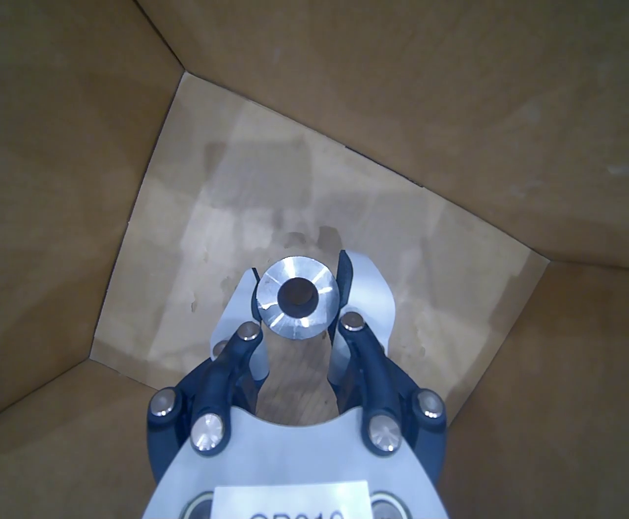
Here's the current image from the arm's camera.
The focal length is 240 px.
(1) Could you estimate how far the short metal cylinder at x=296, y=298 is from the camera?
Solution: Estimated at 10.2 centimetres.
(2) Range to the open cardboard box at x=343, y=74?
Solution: The camera is 9.3 centimetres from the open cardboard box at x=343, y=74.
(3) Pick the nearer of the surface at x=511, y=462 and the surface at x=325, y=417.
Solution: The surface at x=511, y=462 is nearer the lens.
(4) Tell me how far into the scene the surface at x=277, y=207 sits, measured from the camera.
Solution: The depth is 16.3 centimetres.
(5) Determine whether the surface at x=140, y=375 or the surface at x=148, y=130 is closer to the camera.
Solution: The surface at x=148, y=130 is in front.
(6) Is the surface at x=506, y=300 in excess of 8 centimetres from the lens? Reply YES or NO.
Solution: YES.
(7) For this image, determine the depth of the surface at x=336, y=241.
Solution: About 16.7 centimetres.
